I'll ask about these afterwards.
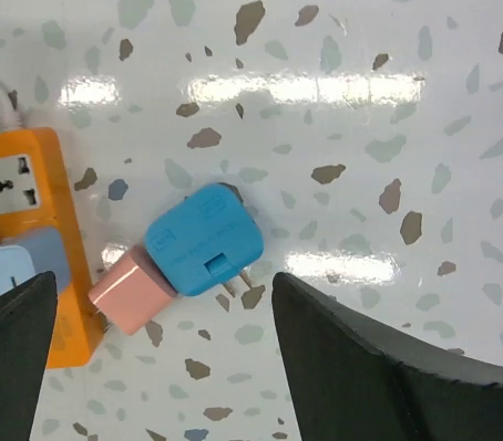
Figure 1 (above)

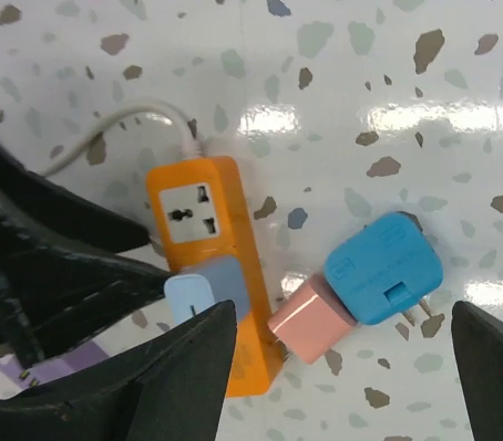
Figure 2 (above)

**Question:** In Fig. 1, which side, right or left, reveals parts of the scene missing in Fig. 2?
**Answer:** right

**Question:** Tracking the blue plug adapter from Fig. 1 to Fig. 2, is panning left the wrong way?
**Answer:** yes

